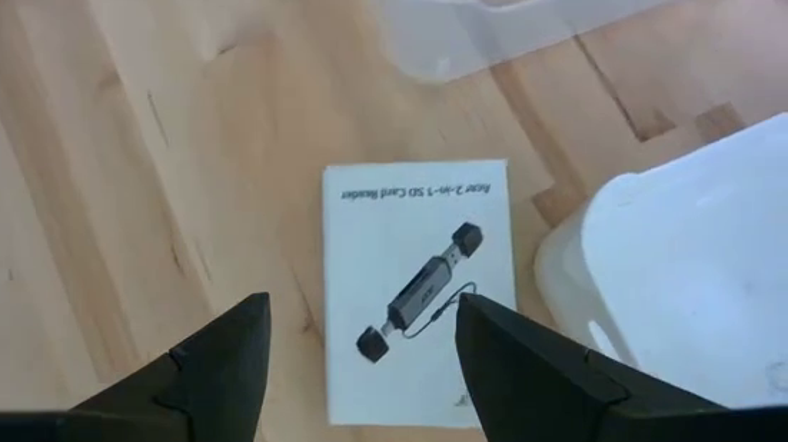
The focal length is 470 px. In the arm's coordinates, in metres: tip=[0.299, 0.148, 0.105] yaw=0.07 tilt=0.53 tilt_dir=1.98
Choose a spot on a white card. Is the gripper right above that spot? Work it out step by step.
White card: at (416, 311)
Spot straight below the gripper: (396, 312)
Gap right in the picture ≈ 0.009 m
Gap up in the picture ≈ 0.001 m
Picture right, in the arm's axes = (cos(yaw), sin(yaw)) = (cos(0.07), sin(0.07)) = (0.998, 0.070)
Picture up, in the arm's axes = (-sin(yaw), cos(yaw)) = (-0.070, 0.998)
Move = gap right × picture right + gap up × picture up = 0.009 × (0.998, 0.070) + 0.001 × (-0.070, 0.998) = (0.009, 0.002) m
New position = tip + move = (0.299, 0.148) + (0.009, 0.002) = (0.308, 0.150) m
Length of the move = √(0.009² + 0.002²) = 0.009 m
Lined up (within 0.02 m)? 0.009 < 0.02, so yes
